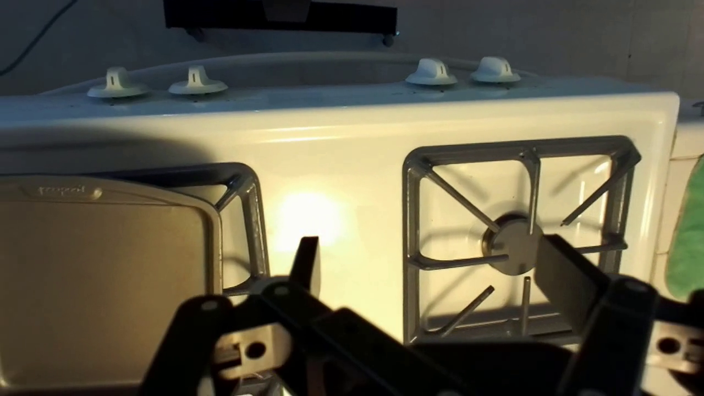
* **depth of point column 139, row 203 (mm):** 331
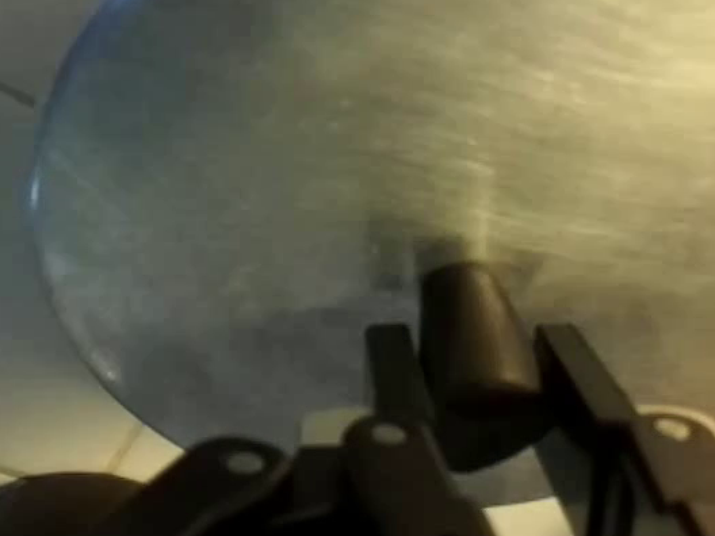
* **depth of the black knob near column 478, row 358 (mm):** 154
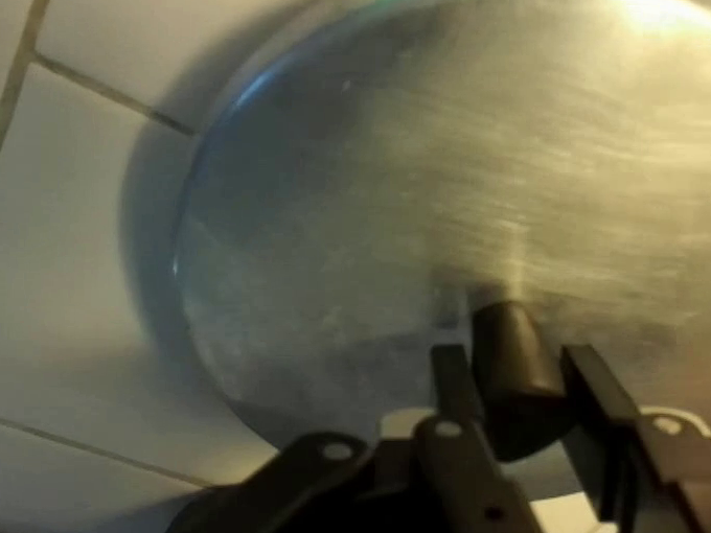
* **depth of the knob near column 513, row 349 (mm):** 157
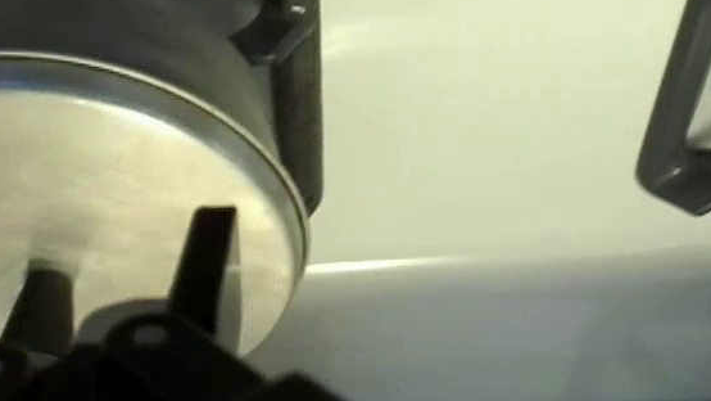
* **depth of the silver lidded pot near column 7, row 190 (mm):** 265
